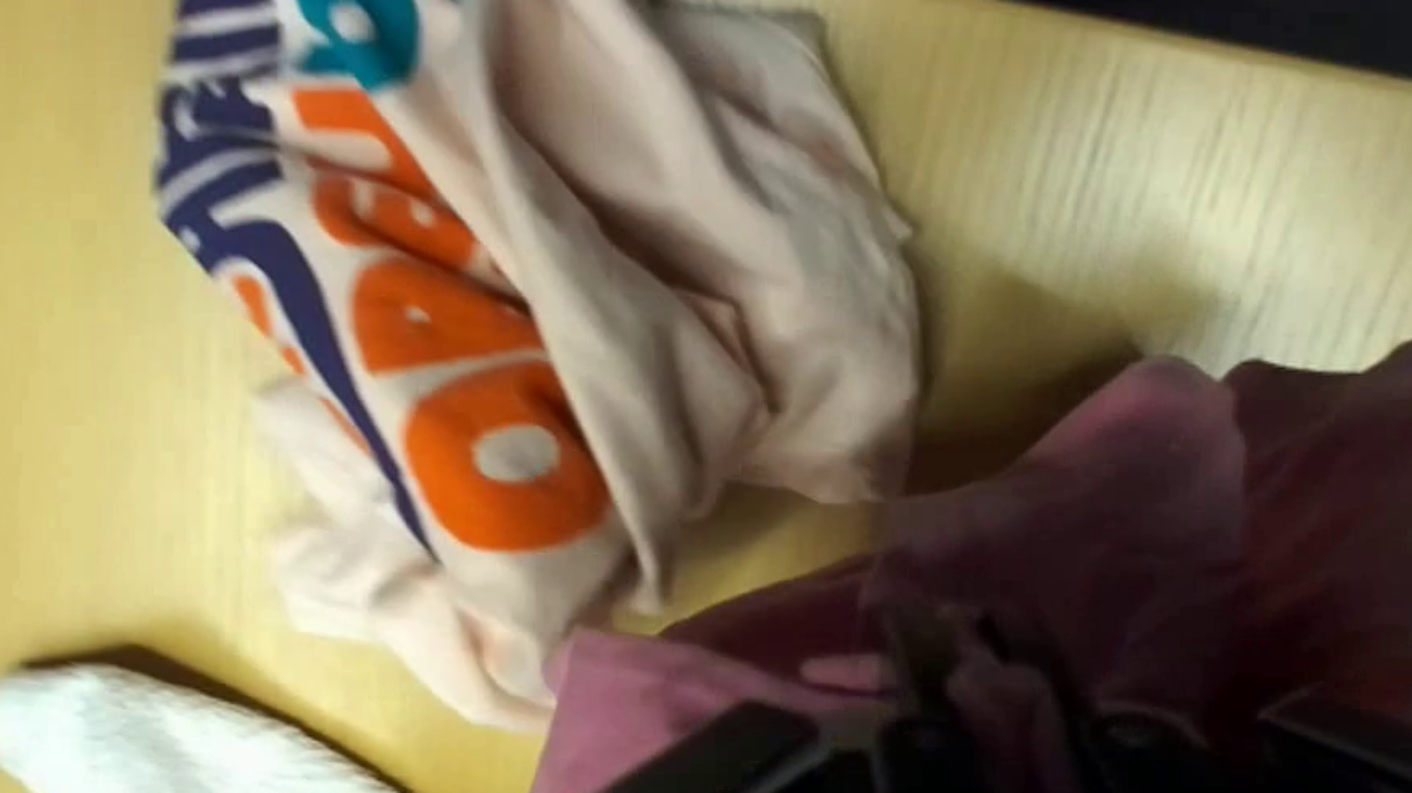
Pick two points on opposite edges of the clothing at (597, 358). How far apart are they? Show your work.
Physical size ≈ 16.9 cm
Endpoints: (284, 358), (916, 358)
Size in pixels = 916 - 284 = 632 px
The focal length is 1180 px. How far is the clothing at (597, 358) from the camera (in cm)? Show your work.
Depth = focal length · physical size / size in pixels = 1180 · 16.9 / 632 = 31.6 cm
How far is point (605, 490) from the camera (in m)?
0.31
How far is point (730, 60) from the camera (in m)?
0.32
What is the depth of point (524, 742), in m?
0.42
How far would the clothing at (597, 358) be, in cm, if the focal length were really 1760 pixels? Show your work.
Depth = focal length · physical size / size in pixels = 1760 · 16.9 / 632 = 47.1 cm
